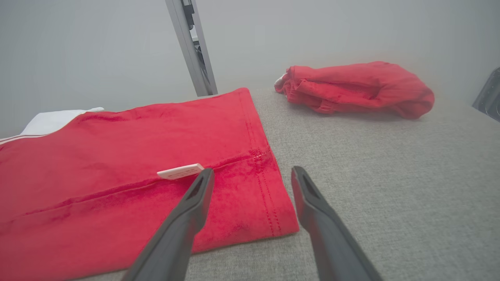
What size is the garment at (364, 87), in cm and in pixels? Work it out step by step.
True span ≈ 19.4 cm
Edge pixels: (276, 82), (432, 92)
Span in the image = √((432 − 276)² + (92 − 82)²) = 156 px
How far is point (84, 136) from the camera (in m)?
0.255
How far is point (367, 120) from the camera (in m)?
0.216
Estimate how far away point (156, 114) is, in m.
0.282
